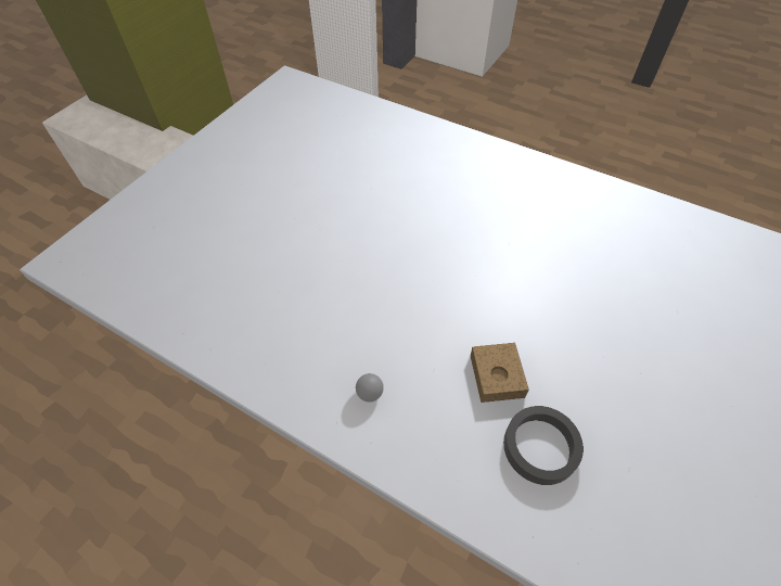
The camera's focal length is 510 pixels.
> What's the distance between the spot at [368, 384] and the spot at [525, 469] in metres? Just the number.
0.231
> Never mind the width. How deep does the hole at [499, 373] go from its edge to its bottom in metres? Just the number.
0.008
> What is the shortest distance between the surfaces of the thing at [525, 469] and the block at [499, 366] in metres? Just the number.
0.023
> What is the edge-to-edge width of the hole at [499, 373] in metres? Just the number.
0.024
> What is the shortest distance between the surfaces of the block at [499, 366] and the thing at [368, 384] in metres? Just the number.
0.136
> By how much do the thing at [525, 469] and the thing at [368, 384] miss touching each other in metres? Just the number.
0.176
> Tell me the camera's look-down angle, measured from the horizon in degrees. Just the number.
54
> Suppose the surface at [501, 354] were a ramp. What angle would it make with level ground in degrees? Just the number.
0
